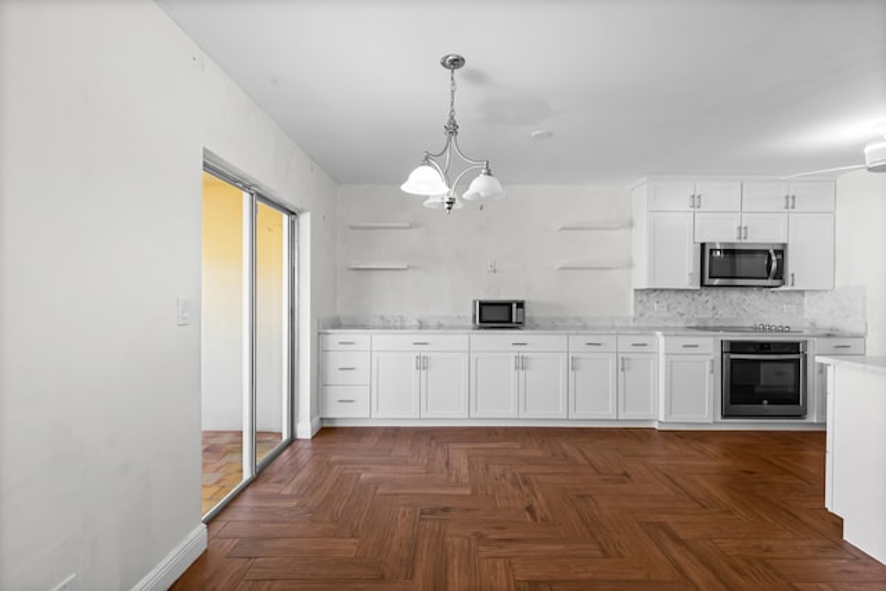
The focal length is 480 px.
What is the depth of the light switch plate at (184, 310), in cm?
214.3
